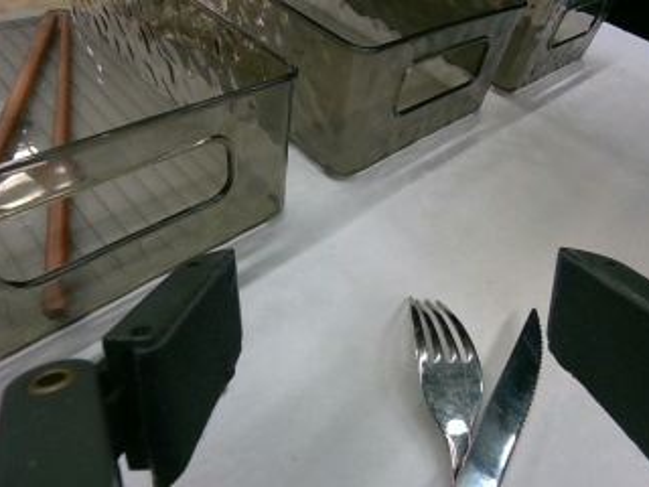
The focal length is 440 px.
Q1. Which is closer to where the photo was taken from, the fork at pixel column 449, row 374 or the spot at pixel column 230, row 329?
A1. the spot at pixel column 230, row 329

Q2. what depth is the knife at pixel column 506, row 404 at
Round it.
A2. 6 in

Q3. distance camera the spot at pixel column 76, row 112
Round it.
A3. 10 in

Q4. Tell me the distance from the viewpoint to the spot at pixel column 98, row 224. Round it.
A4. 8 in

Q5. Which is at a greater distance from the camera, the spot at pixel column 201, row 94 or the spot at pixel column 426, row 356?
A5. the spot at pixel column 201, row 94

Q6. Straight-line distance, the spot at pixel column 201, row 94 to the fork at pixel column 449, row 374? Round it.
A6. 7 in

Q7. What distance separates the spot at pixel column 536, row 406 from the camera? Round it.
A7. 7 in

Q8. Can you tell how far the spot at pixel column 96, row 252 is from the camera? Round it.
A8. 6 in

